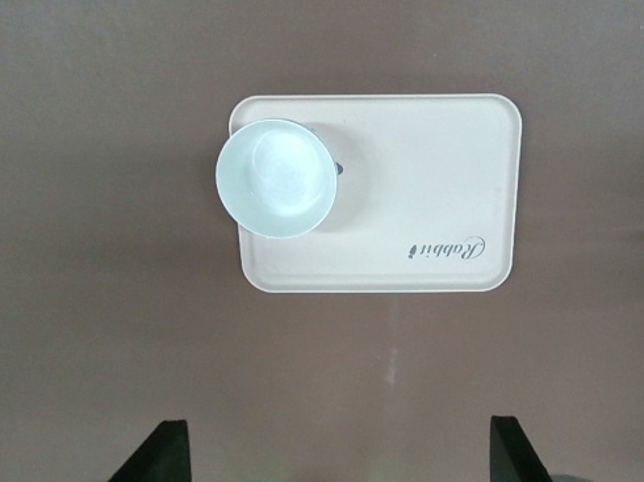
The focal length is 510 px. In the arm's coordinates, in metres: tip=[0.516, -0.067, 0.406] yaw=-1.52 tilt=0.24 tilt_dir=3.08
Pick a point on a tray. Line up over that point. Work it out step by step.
Tray: pixel (421, 216)
Going straight down, the gripper lands at: (374, 171)
Gap right in the image ≈ 0.051 m
Gap up in the image ≈ -0.051 m
Image right, in the arm's axes = (cos(yaw), sin(yaw)) = (cos(-1.52), sin(-1.52)) = (0.051, -0.999)
Image up, in the arm's axes = (-sin(yaw), cos(yaw)) = (0.999, 0.051)
Move = gap right × image right + gap up × image up = 0.051 × (0.051, -0.999) + (-0.051) × (0.999, 0.051) = (-0.048, -0.054) m
New position = tip + move = (0.516, -0.067) + (-0.048, -0.054) = (0.468, -0.121) m
Distance to move = √((-0.048)² + (-0.054)²) = 0.072 m
Lined up to begin with (within 0.02 m)? 0.072 ≥ 0.02, so no
